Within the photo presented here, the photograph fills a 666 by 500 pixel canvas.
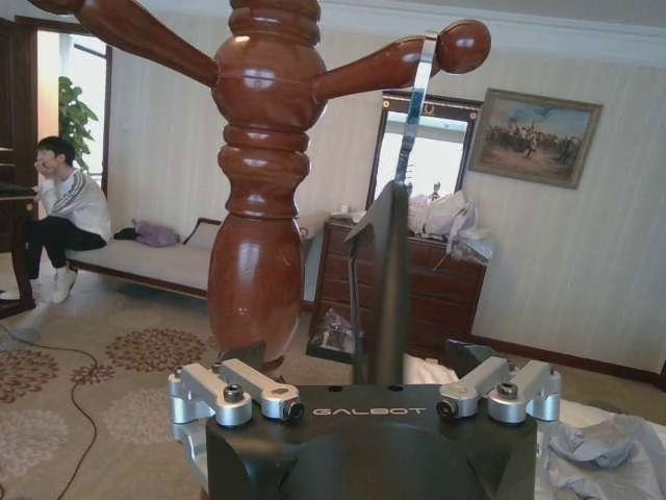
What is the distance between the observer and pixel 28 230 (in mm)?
2789

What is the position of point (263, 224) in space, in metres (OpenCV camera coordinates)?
(-0.056, -0.023, 0.318)

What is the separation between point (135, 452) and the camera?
1.707 m

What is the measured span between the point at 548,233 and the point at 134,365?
302.6 centimetres

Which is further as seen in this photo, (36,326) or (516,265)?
(516,265)

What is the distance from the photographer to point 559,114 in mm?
2978

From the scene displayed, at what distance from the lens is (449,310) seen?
292.2 cm

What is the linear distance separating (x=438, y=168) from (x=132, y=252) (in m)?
2.441

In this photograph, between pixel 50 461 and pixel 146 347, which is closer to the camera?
pixel 50 461

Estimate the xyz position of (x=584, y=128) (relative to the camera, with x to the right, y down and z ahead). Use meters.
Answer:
(1.814, -0.920, 2.967)

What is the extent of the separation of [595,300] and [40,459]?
3594 mm

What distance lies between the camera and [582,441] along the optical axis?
1.034 m

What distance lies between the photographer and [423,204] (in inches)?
117.75

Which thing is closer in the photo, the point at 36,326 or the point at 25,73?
the point at 36,326

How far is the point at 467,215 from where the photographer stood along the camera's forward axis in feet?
9.142

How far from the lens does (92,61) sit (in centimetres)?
376.8

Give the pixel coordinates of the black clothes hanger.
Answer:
(390, 282)

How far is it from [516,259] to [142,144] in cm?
331.6
